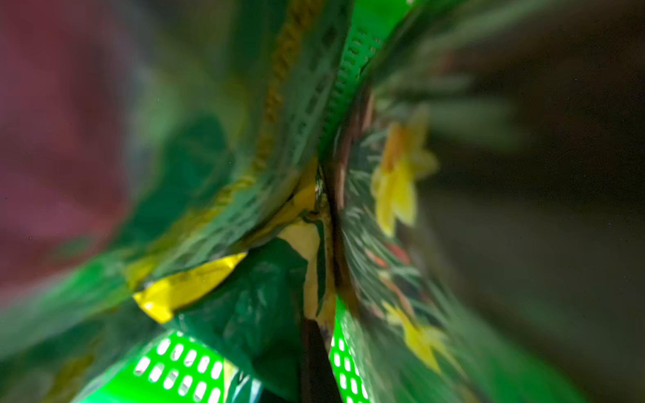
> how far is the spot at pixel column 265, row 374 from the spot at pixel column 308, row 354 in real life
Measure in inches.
0.5 in
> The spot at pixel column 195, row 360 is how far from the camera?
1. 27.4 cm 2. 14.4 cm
2. 14.4 cm
